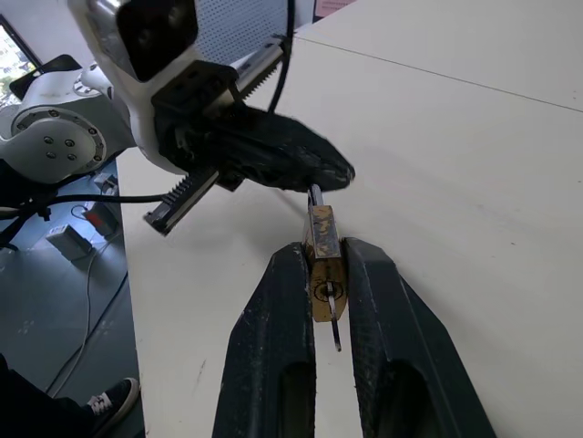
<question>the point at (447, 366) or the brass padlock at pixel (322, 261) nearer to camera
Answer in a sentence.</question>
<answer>The point at (447, 366) and the brass padlock at pixel (322, 261) differ in depth, and the closer of them is the point at (447, 366).</answer>
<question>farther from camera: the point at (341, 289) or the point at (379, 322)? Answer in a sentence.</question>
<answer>Of the two, the point at (341, 289) and the point at (379, 322), the farther is the point at (341, 289).</answer>
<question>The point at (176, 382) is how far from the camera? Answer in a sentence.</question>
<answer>Seen from the camera, the point at (176, 382) lies at a depth of 211 millimetres.</answer>
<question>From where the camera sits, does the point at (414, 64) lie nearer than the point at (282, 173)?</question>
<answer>Nope.</answer>
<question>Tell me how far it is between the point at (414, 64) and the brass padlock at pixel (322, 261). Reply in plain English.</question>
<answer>Straight-line distance, the point at (414, 64) to the brass padlock at pixel (322, 261): 378 millimetres.</answer>
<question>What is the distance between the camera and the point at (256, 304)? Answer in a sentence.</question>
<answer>From the look of it, the point at (256, 304) is 72 millimetres from the camera.</answer>
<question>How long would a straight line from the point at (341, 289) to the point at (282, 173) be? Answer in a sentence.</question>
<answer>Measured in 3D, the distance from the point at (341, 289) to the point at (282, 173) is 67 millimetres.</answer>
